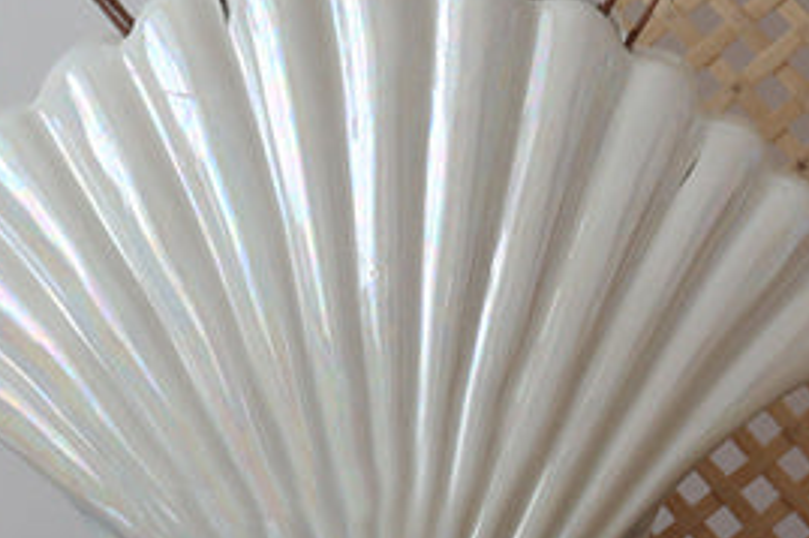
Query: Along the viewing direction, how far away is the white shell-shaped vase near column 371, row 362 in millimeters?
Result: 843 millimetres
